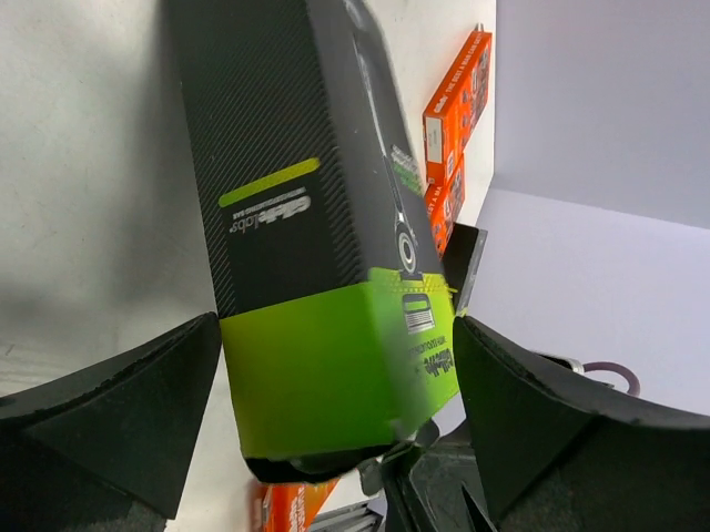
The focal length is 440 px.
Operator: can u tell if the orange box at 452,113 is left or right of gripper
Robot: right
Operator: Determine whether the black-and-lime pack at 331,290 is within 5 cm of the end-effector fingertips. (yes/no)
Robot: yes
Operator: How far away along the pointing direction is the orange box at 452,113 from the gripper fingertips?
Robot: approximately 0.345 m
